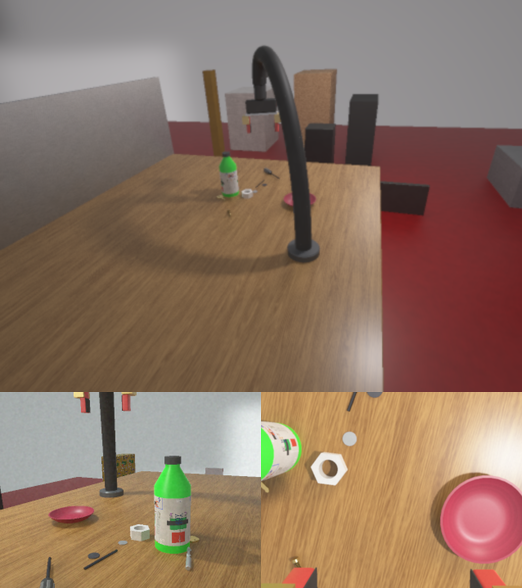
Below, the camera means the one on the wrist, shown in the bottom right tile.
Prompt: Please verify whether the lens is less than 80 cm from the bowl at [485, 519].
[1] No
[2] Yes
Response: 2

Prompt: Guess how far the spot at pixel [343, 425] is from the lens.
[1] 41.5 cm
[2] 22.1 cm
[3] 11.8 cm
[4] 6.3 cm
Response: 1

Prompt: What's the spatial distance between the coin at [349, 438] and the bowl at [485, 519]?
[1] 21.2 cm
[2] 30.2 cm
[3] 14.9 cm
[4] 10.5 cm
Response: 1

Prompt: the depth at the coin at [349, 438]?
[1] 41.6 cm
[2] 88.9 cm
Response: 1

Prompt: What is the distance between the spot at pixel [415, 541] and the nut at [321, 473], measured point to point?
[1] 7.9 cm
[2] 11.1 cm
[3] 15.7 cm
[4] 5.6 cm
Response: 3

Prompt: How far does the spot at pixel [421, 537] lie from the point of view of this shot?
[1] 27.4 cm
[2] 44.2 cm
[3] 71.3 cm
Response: 2

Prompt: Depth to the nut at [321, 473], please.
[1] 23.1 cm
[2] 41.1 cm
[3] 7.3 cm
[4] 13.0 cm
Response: 2

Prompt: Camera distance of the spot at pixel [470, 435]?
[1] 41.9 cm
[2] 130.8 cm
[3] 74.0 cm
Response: 1

